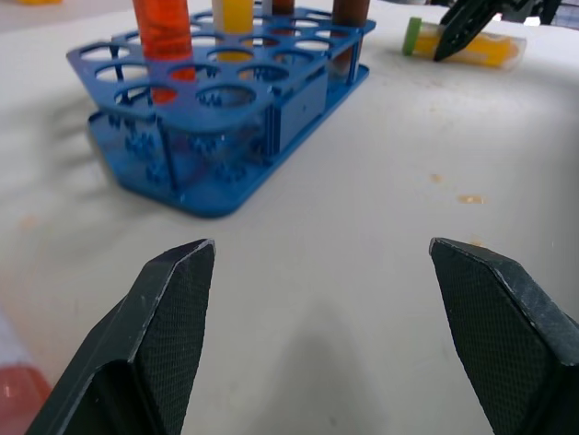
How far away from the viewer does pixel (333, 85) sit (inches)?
11.7 inches
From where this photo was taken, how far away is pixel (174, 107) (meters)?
0.166 meters
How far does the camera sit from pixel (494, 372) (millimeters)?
72 millimeters
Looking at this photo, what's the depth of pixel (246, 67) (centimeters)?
21.0 centimeters
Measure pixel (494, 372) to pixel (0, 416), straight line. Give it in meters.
0.113 meters
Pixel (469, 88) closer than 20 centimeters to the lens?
Nope
